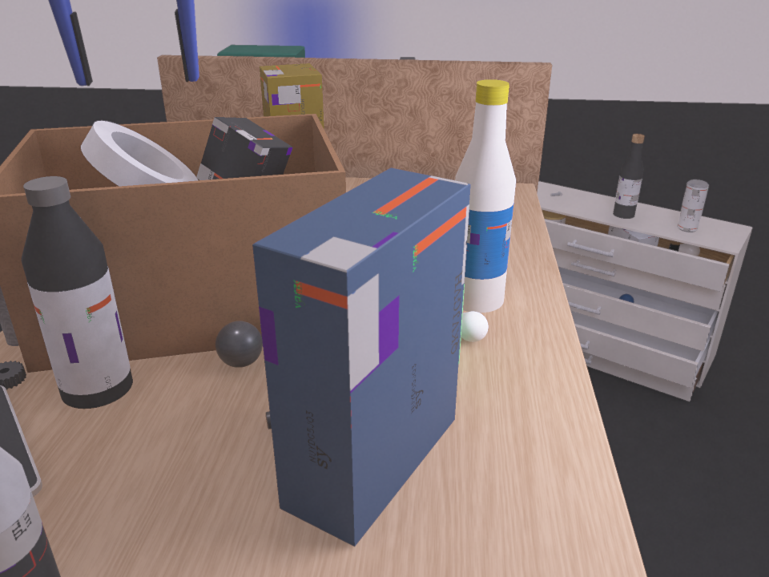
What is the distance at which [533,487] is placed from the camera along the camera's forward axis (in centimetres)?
49.9

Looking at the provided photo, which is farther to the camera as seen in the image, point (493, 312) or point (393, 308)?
point (493, 312)

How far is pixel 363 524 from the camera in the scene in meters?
0.45

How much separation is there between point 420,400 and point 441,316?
63 millimetres

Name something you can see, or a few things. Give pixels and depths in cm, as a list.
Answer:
- box (242, 151): 62.6 cm

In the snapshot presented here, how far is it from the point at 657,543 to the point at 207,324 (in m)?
1.23

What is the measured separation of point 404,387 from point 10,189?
1.361 ft

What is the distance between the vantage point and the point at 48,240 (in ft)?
1.67

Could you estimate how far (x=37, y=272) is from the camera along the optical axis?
514 millimetres

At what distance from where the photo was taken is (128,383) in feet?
1.96

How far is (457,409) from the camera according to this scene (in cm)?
57.6

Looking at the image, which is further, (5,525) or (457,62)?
(457,62)

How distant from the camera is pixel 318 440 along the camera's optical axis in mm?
423

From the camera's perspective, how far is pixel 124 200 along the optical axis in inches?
22.25

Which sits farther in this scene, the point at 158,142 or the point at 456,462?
the point at 158,142

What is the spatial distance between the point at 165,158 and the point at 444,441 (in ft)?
1.32

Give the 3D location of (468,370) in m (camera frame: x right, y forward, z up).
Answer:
(0.077, 0.625, -0.076)

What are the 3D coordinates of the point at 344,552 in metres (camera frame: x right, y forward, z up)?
(-0.027, 0.448, -0.175)
